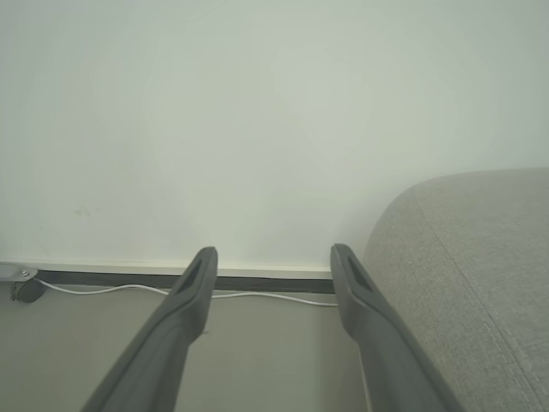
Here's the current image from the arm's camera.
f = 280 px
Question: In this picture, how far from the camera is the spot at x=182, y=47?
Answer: Roughly 39.6 cm.

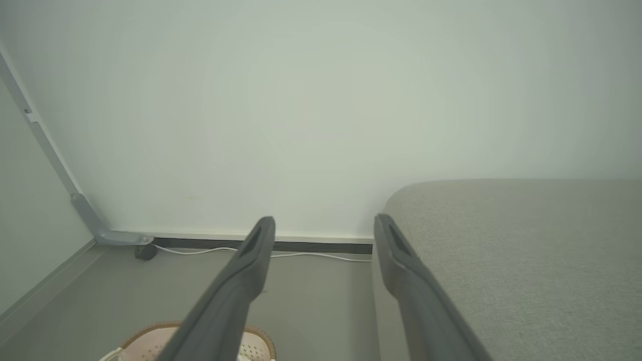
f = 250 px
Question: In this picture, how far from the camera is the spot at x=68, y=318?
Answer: Roughly 65.0 cm.

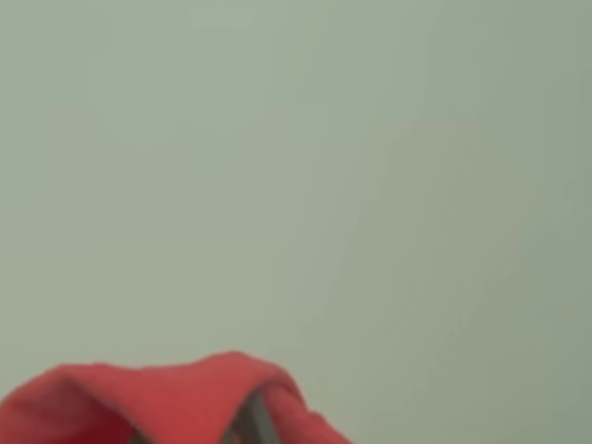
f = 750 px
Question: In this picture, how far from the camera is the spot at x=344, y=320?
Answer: Roughly 81.9 cm.

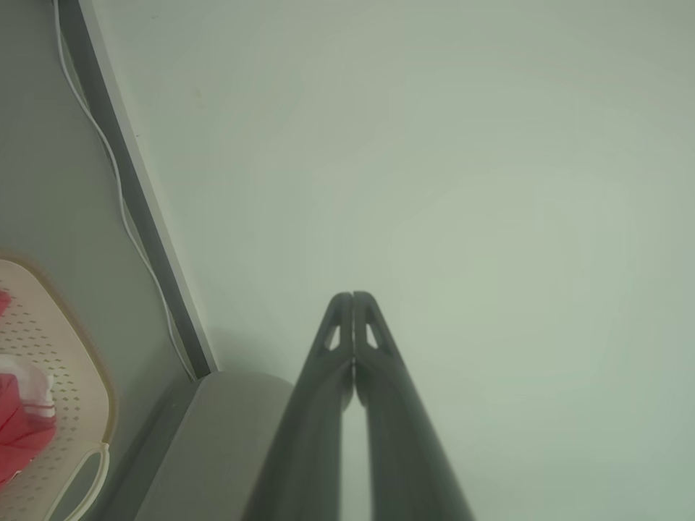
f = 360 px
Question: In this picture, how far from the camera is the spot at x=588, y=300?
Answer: Roughly 75.1 cm.

